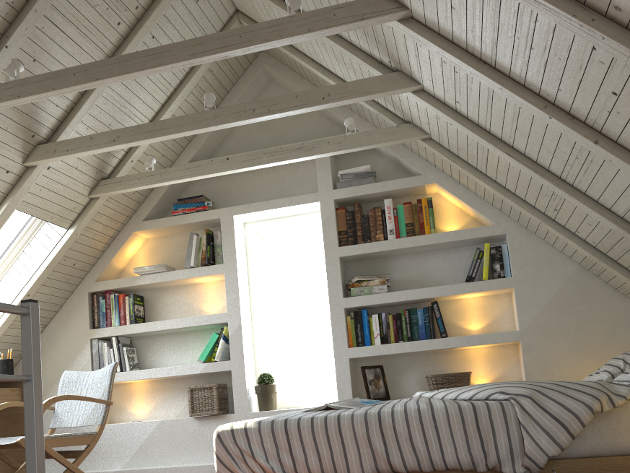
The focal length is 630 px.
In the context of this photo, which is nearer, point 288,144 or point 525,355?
point 525,355

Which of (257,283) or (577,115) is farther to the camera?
(257,283)

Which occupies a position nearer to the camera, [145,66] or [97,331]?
[145,66]

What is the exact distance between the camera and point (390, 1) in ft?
8.09

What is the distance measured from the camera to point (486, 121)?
2.85 m

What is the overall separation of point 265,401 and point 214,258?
1.05 meters

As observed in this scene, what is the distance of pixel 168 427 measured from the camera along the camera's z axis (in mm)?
4114

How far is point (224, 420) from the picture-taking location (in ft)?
13.2

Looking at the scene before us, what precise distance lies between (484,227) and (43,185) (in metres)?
2.60

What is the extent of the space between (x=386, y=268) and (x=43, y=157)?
2156 mm

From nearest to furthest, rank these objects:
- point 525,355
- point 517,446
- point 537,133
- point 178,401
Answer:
point 517,446 < point 537,133 < point 525,355 < point 178,401

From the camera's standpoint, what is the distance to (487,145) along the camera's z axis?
9.73ft

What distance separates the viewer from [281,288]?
4526mm

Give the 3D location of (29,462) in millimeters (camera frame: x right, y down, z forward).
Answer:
(-701, 552, 1494)

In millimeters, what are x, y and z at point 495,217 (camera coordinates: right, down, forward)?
(1098, -113, 3926)

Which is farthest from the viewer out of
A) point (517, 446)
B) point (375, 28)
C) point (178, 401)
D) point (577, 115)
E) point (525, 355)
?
point (178, 401)

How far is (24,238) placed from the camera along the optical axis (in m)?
4.07

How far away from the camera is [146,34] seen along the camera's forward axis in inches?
140

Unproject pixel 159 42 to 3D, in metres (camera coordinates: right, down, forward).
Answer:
(-0.87, -1.07, 3.74)

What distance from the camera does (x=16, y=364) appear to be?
4.48m

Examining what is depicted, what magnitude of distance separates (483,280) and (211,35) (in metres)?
2.22

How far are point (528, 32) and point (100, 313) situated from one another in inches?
136

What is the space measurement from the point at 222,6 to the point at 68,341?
2448 mm
